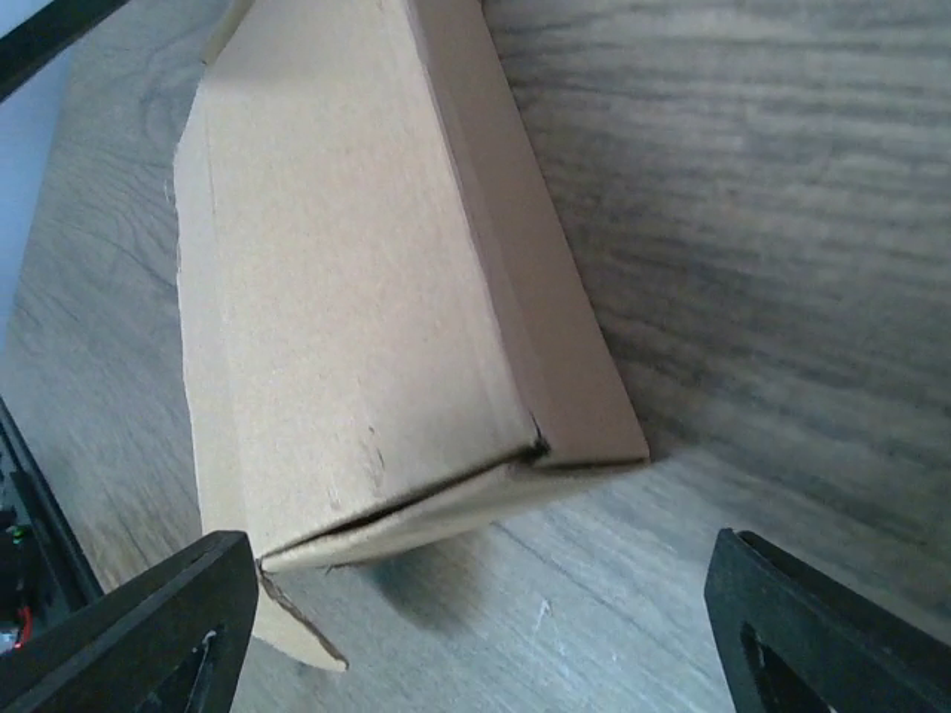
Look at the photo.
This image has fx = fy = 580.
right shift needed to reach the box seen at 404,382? nope
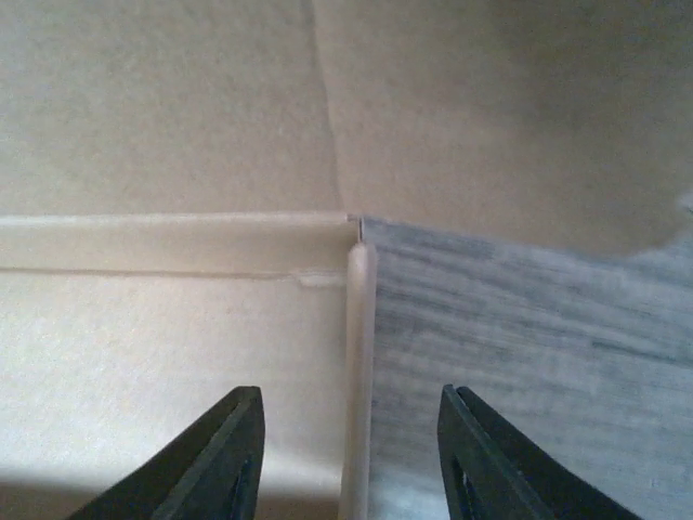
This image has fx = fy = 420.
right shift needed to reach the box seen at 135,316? nope
